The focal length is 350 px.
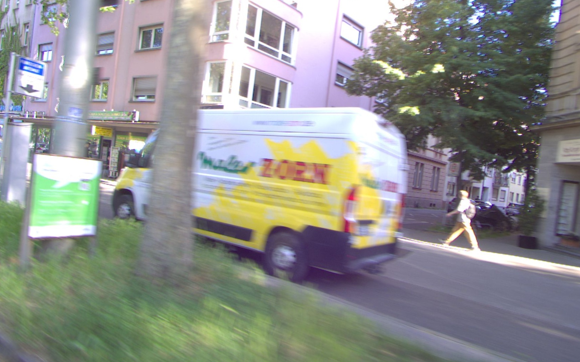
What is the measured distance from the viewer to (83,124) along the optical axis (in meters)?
4.16

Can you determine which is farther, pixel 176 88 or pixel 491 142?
pixel 491 142

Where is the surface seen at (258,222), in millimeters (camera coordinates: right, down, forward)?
(-445, 591, 5169)

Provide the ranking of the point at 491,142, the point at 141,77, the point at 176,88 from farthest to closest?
the point at 141,77
the point at 491,142
the point at 176,88

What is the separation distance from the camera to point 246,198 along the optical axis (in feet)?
17.6

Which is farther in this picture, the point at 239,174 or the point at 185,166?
the point at 239,174

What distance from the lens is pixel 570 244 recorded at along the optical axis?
11.3 meters

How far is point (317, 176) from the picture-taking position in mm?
4674

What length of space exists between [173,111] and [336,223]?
90.2 inches

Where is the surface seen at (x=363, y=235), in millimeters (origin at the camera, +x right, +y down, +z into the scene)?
(996, 715, 4721)

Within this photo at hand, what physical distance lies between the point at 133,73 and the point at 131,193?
637 inches

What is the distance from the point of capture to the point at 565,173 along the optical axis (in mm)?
11601

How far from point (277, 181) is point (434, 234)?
11.4 meters

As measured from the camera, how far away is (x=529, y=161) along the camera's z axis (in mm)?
21301

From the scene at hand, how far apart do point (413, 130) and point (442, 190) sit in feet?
69.2

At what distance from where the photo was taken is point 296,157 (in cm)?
495

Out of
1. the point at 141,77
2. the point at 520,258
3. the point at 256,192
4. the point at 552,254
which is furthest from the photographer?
the point at 141,77

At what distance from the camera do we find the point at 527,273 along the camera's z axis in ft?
26.2

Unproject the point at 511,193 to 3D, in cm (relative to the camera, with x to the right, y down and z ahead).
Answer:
(3266, 179, 5029)

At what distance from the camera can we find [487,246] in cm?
1156

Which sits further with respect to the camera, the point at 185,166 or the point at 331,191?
the point at 331,191

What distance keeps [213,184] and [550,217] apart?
11.8 m

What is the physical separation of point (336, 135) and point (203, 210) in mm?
2606
